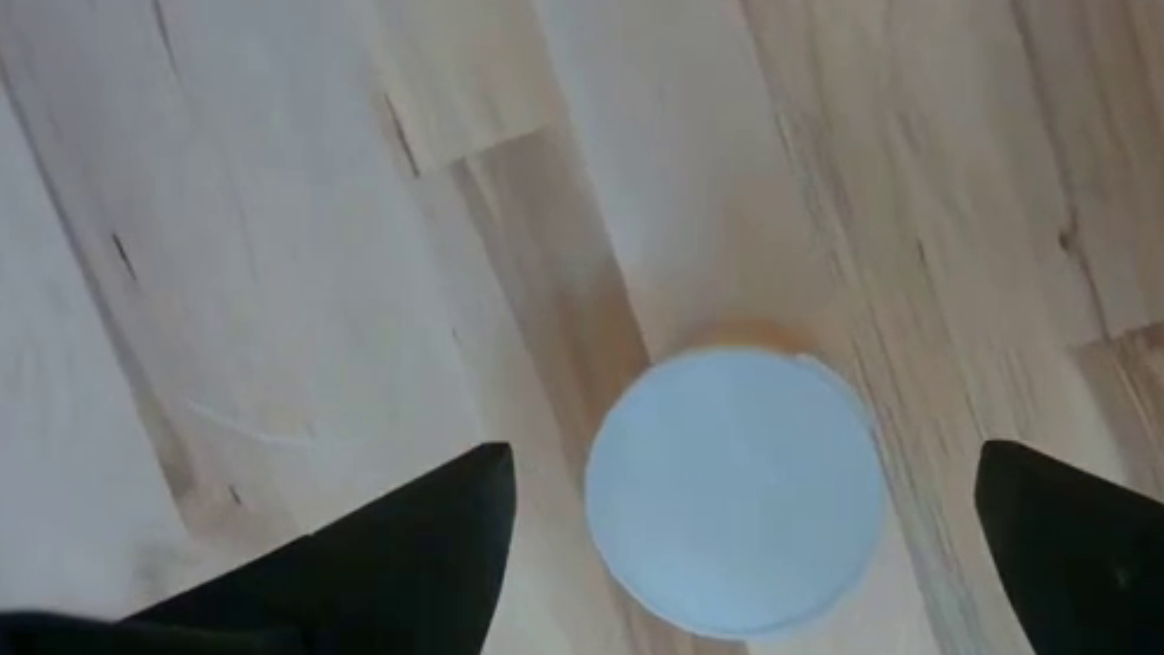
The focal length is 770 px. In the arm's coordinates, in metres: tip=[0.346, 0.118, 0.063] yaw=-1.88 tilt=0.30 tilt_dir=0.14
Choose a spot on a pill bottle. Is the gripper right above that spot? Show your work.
Pill bottle: at (738, 491)
Where the gripper would land: (755, 473)
Offset right in the picture ≈ -0.002 m
Offset up in the picture ≈ -0.003 m
Picture right, in the arm's axes = (cos(yaw), sin(yaw)) = (cos(-1.88), sin(-1.88)) = (-0.304, -0.953)
Picture up, in the arm's axes = (-sin(yaw), cos(yaw)) = (0.953, -0.304)
Move = offset right × picture right + offset up × picture up = -0.002 × (-0.304, -0.953) + (-0.003) × (0.953, -0.304) = (-0.002, 0.003) m
Target = tip + move = (0.346, 0.118) + (-0.002, 0.003) = (0.344, 0.121) m
Distance to move = √((-0.002)² + 0.003²) = 0.004 m
Lined up (within 0.02 m)? 0.004 < 0.02, so yes
